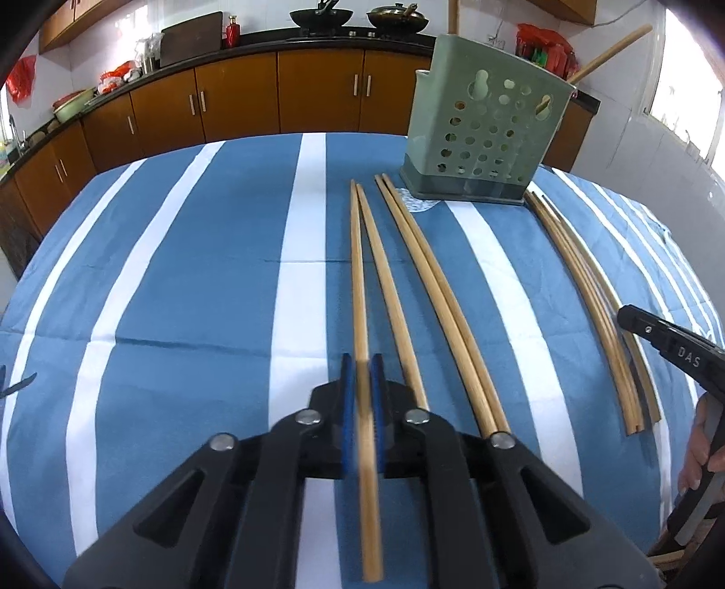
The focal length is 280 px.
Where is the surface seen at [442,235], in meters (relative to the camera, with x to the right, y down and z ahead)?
(0.059, -0.044, 0.195)

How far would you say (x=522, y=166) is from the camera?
0.681 ft

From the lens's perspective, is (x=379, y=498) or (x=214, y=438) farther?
(x=379, y=498)

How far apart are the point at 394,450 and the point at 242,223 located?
18.2cm

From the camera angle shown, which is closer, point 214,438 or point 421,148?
point 214,438

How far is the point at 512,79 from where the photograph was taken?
135 mm

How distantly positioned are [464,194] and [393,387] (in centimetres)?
19.9

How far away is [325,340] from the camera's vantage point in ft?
0.450

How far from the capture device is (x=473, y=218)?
0.214 m

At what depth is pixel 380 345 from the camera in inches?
5.43

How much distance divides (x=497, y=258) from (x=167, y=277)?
9.11 inches

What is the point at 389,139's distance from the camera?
30.4cm

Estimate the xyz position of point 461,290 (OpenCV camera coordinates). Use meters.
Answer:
(0.062, -0.003, 0.164)

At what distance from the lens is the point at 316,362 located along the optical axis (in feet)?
0.425

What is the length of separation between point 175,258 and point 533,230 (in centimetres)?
29.6

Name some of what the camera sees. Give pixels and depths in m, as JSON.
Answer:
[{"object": "chopstick", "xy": [359, 291], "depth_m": 0.151}, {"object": "green perforated holder", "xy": [485, 136], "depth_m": 0.180}]

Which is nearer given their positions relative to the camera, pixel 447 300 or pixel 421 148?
pixel 447 300

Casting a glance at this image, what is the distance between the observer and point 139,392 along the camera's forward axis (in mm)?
105
